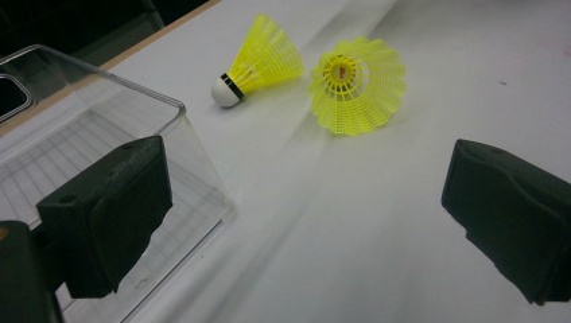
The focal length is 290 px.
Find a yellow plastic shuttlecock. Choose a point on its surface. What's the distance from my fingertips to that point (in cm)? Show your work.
Where the fingertips would meet: at (311, 166), depth ≈ 11.2 cm
Yellow plastic shuttlecock: at (357, 74), depth ≈ 22.4 cm
Forward = object depth - fingertip depth = 22.4 - 11.2 = 11.2 cm
Right of the fingertips ≈ 4.5 cm
Down from the fingertips ≈ -6.9 cm
Distance = sqrt(forward^2 + right^2 + down^2) = sqrt(11.2^2 + 4.5^2 + (-6.9)^2) = 13.9 cm
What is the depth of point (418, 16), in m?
0.316
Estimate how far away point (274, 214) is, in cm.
17.9
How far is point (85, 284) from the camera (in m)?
0.064
